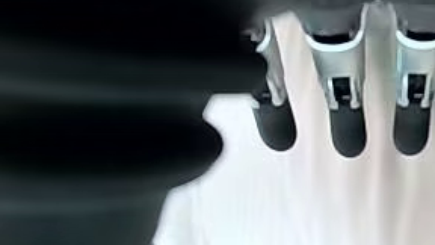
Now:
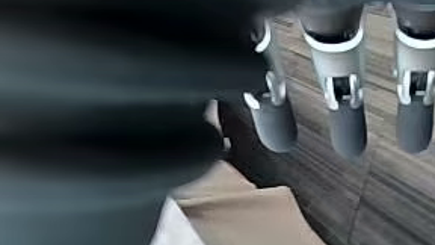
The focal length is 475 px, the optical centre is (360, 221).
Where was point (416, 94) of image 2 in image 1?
on the gripper
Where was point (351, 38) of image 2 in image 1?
on the gripper
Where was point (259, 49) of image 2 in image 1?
on the gripper
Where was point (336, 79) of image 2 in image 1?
on the gripper
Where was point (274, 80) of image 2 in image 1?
on the gripper
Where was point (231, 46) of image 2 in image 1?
on the gripper
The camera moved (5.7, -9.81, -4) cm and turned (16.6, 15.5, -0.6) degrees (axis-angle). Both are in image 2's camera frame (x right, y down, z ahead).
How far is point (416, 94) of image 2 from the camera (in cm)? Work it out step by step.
Match in image 1: it moves with the camera, so can't triangulate
Depth by eye ≈ 15.8 cm
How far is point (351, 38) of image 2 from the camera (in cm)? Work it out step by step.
Match in image 1: it moves with the camera, so can't triangulate
Depth by eye ≈ 13.9 cm
